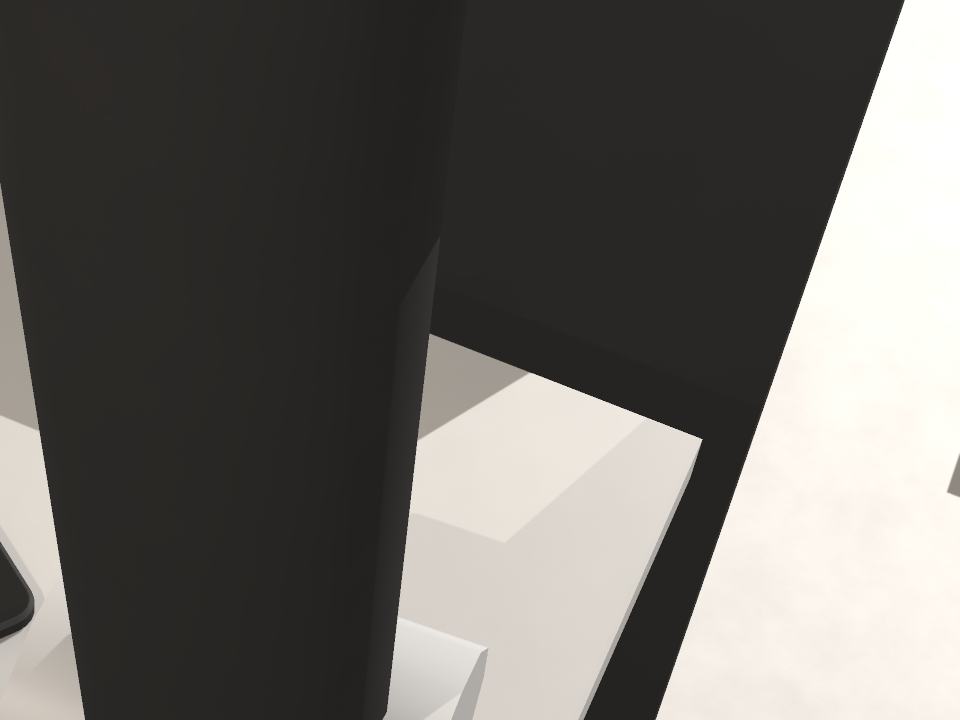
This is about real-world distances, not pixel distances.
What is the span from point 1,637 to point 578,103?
0.396 metres

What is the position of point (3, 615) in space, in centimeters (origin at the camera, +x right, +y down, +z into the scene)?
(-17.3, 9.3, 81.6)

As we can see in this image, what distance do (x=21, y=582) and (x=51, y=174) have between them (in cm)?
48.3

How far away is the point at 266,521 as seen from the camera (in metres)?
0.447

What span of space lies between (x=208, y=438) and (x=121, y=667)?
0.120 meters

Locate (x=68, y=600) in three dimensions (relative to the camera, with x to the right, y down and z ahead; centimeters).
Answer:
(-9.7, 5.7, 53.2)

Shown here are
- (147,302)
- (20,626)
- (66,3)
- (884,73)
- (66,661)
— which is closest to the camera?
(66,3)

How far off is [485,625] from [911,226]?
120.0 centimetres

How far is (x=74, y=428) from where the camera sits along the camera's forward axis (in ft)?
1.431

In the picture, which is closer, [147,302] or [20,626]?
[147,302]

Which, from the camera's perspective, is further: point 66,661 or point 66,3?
point 66,661

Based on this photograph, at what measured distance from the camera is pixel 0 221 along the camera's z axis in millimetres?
955

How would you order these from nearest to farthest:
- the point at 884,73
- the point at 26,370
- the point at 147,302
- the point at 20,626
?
the point at 147,302, the point at 20,626, the point at 26,370, the point at 884,73

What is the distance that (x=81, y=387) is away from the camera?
0.420 meters

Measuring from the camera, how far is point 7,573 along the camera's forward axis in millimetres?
829

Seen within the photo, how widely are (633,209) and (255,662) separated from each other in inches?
24.55

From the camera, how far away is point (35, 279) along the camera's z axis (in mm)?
404

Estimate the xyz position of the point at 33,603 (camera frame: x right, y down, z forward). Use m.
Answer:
(-0.163, 0.089, 0.823)

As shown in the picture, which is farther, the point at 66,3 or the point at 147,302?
the point at 147,302

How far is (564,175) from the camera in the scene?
109.6 centimetres

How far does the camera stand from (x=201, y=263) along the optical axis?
0.371 m

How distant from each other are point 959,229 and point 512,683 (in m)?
1.233

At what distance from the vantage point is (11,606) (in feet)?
2.688
